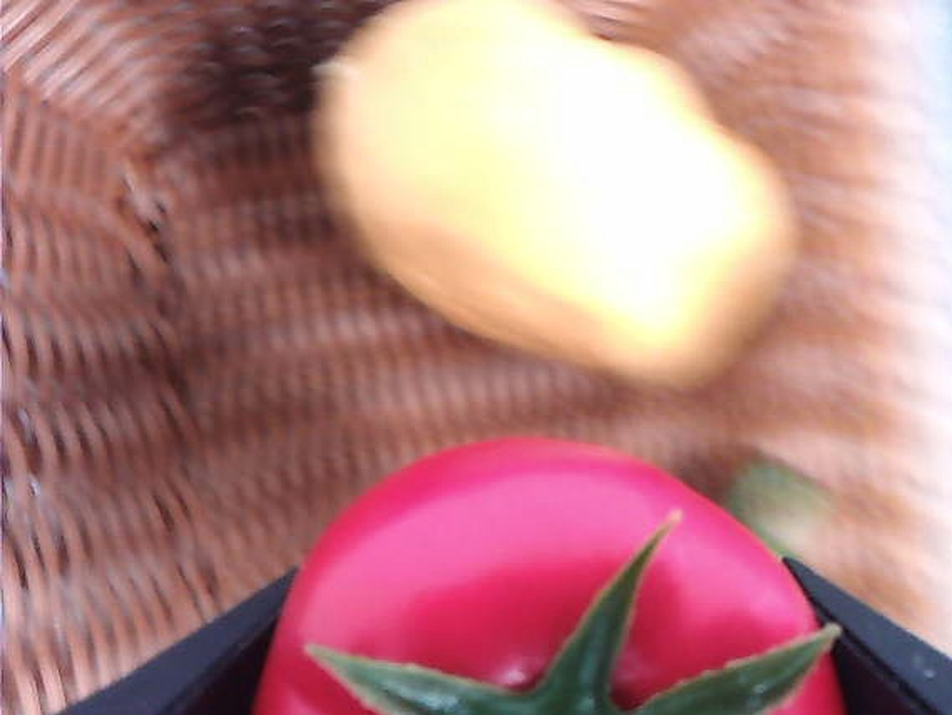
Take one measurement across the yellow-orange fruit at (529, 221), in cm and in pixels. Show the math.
Real span ≈ 5.8 cm
Edge pixels: (476, 332), (615, 44)
Apparent span = √((615 − 476)² + (332 − 44)²) = 320 px
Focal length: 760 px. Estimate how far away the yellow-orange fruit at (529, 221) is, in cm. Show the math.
Distance = focal length × real span / apparent span = 760 × 5.8 / 320 = 13.8 cm
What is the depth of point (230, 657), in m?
0.093
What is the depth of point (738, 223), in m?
0.145
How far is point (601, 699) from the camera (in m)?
0.086
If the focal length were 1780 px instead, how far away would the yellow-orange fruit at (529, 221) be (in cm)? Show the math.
Distance = focal length × real span / apparent span = 1780 × 5.8 / 320 = 32.3 cm
